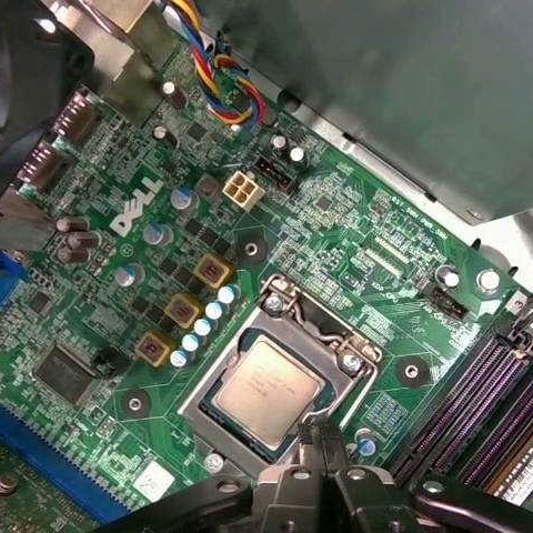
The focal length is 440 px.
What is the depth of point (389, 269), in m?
0.165
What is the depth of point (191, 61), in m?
0.169
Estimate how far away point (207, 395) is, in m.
0.164
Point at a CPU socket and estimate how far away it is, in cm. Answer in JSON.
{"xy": [281, 376], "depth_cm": 16.1}
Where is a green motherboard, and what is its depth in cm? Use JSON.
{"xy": [329, 230], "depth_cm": 16.6}
